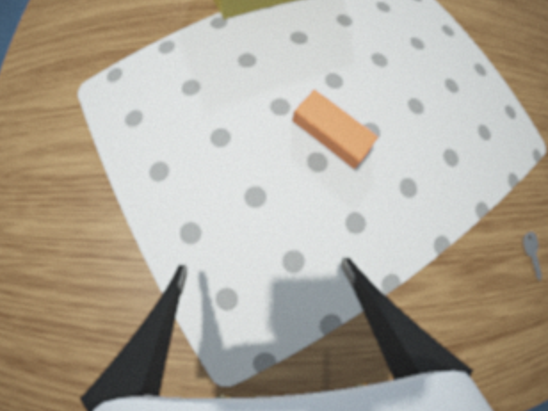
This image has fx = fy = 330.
**Question:** How far from the tips of my gripper is the block seen at x=333, y=128?
**Answer:** 9.9 cm.

**Question:** How far does the key seen at x=531, y=251 sit from the gripper fingertips?
**Answer:** 22.2 cm.

**Question:** Is the surface at x=196, y=271 to the gripper's left or to its right?
**Answer:** Left.

**Question:** Left or right: where is the surface at x=273, y=66 relative to the jaws?
**Answer:** Right.

